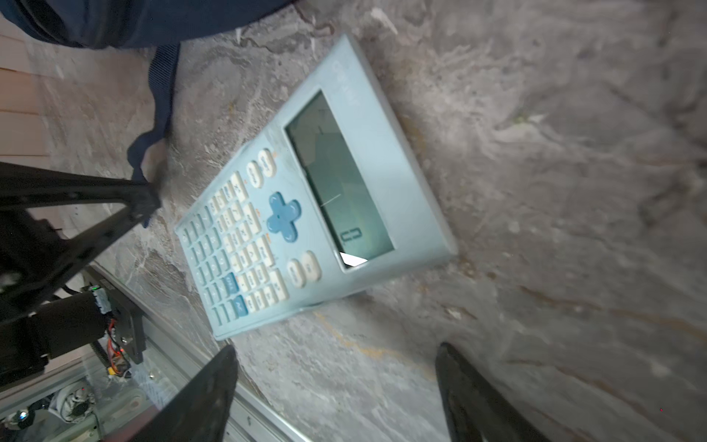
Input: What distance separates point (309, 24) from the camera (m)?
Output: Its depth is about 0.106 m.
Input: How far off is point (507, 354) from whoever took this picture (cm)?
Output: That's 8.3 cm.
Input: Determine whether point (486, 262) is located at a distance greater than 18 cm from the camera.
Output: no
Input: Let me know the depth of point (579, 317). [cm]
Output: Looks like 7.1 cm.
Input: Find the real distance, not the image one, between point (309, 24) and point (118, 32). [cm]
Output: Looks like 8.6 cm.
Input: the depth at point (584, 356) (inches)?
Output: Somewhere near 2.8 in.
